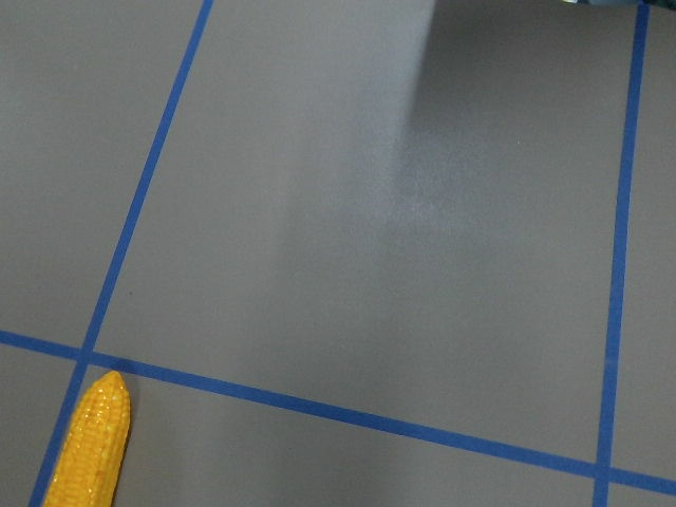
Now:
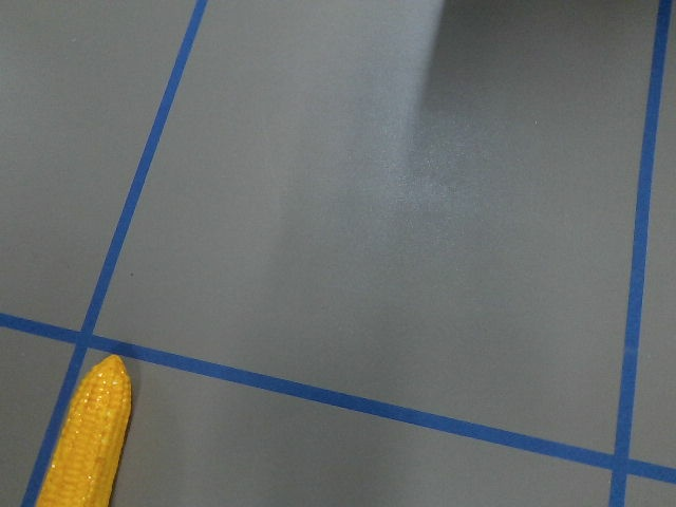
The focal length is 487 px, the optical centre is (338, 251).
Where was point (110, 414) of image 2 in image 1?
[110, 429]
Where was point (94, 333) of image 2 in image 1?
[94, 350]
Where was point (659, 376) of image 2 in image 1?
[639, 386]
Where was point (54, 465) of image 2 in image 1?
[56, 479]
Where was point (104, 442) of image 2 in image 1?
[104, 455]
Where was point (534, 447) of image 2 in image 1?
[520, 456]
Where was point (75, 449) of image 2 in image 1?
[76, 463]
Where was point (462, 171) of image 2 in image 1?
[448, 190]
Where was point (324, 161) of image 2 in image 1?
[316, 181]
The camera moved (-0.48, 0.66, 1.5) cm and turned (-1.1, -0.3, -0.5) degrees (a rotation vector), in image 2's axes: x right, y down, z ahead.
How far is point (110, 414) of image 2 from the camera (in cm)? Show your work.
Same point in image 1: (110, 429)
Lens distortion: small
Corrected for the turn = (110, 429) rotated by (1.1, 0.3, 0.5) degrees = (113, 416)
Disparity in x = 113 - 110 = 3 px, too small to triangulate
Depth: about 33.4 cm
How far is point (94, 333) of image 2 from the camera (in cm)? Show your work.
Same point in image 1: (94, 350)
Lens distortion: small
Corrected for the turn = (94, 350) rotated by (1.1, 0.3, 0.5) degrees = (97, 338)
Disparity in y = 338 - 333 = 5 px, too small to triangulate
Depth: about 37.9 cm
